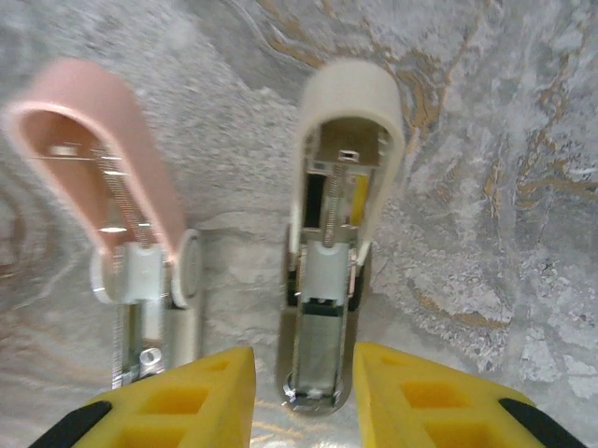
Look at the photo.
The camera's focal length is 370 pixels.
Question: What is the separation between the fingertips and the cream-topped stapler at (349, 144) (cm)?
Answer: Estimated at 5.6 centimetres.

